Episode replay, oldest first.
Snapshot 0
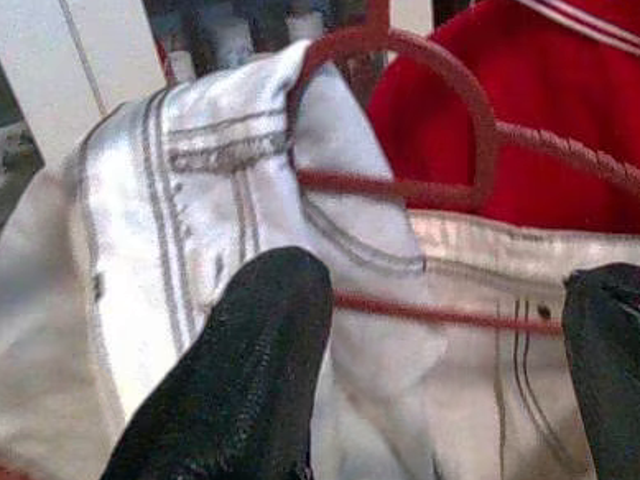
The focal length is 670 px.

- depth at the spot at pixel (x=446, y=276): 36.2 cm
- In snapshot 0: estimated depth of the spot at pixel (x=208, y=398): 6.9 cm
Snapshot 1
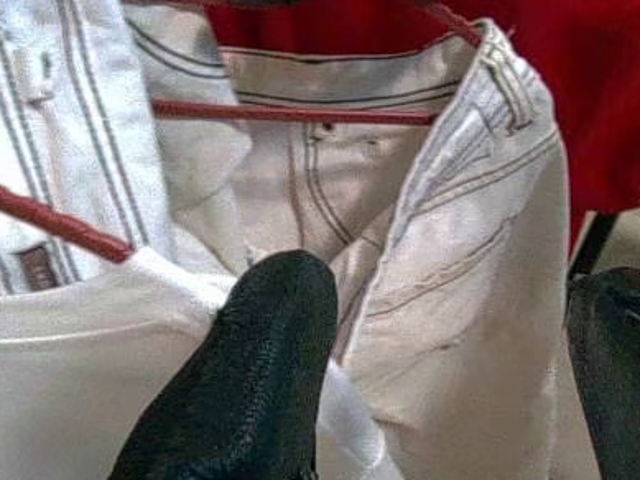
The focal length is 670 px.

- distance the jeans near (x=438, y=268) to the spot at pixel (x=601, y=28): 18.4 cm
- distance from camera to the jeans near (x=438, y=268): 35.0 cm
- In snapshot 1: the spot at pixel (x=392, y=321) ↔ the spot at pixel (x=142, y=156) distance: 15.4 cm
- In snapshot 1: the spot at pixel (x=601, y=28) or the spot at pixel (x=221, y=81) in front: the spot at pixel (x=221, y=81)
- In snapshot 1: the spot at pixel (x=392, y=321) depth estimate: 36.0 cm
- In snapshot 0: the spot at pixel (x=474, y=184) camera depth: 34.8 cm
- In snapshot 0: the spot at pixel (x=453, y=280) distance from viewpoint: 36.1 cm
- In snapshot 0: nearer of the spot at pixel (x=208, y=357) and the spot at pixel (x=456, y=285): the spot at pixel (x=208, y=357)
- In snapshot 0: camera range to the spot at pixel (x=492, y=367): 37.2 cm
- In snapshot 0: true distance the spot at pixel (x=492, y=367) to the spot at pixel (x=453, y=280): 5.7 cm
